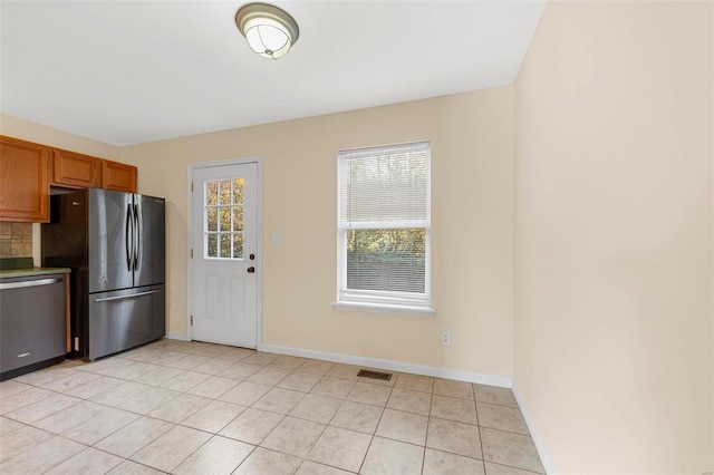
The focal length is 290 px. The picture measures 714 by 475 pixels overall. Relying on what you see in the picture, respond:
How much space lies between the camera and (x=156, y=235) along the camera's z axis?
352 centimetres

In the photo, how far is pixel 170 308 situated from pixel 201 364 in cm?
119

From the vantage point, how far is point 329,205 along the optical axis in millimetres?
2916

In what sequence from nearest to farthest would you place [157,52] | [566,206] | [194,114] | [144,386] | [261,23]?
1. [566,206]
2. [261,23]
3. [157,52]
4. [144,386]
5. [194,114]

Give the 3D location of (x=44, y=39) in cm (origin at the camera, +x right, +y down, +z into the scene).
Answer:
(-204, -129, 186)

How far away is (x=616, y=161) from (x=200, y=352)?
12.2 ft

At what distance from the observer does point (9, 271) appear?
2.72 metres

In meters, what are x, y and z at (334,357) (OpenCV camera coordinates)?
(-0.23, 1.22, 2.91)

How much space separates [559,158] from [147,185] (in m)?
4.44

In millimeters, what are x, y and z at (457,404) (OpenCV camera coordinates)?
(761, 1258, 2158)

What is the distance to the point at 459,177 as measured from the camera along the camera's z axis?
2.51 m

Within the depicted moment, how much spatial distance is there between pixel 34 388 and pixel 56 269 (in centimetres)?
113

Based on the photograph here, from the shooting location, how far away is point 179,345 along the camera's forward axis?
3.40 metres

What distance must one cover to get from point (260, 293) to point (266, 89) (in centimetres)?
206

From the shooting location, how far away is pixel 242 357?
3041 millimetres

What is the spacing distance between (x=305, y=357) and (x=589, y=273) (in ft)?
8.67

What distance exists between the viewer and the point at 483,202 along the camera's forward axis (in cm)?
244

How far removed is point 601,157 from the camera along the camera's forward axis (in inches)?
40.6

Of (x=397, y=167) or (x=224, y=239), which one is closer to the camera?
(x=397, y=167)

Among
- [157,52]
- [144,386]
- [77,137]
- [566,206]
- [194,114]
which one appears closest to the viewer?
[566,206]

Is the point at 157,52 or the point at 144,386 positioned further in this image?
the point at 144,386

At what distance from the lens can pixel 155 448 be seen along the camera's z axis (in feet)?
5.54
